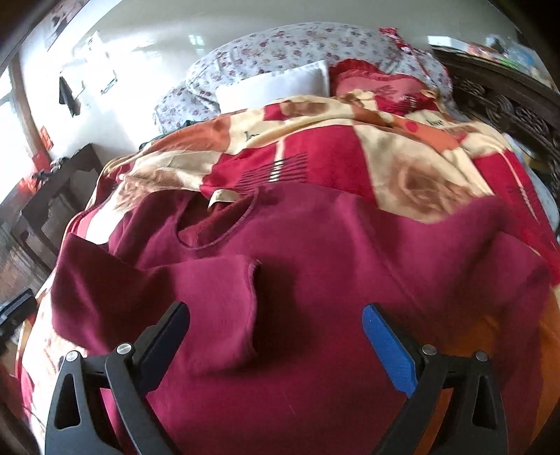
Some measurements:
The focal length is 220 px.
depth from camera for the blanket seen at (x=420, y=182)
1: 0.109 metres
2: 0.160 metres
3: 0.235 metres
3
For this image, determine the depth of the maroon sweater seen at (x=315, y=245).
1: 0.015 metres
2: 0.034 metres
3: 0.073 metres
4: 0.160 metres
4
Depth to the spot at pixel (x=364, y=224), please.
1: 0.335 metres
2: 0.159 metres
3: 0.075 metres
4: 0.705 metres
2
